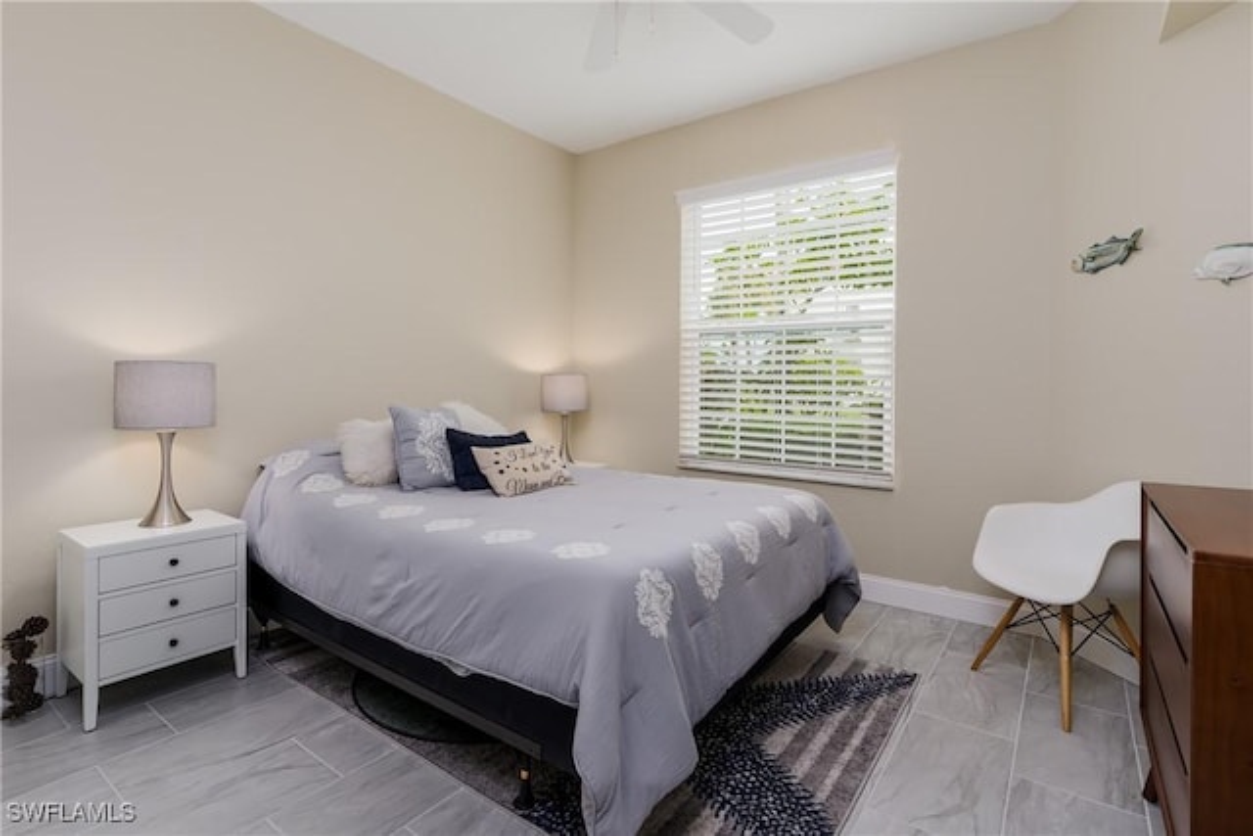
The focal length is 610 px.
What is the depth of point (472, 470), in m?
2.730
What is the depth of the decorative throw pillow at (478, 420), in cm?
325.6
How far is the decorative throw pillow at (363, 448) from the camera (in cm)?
273.8
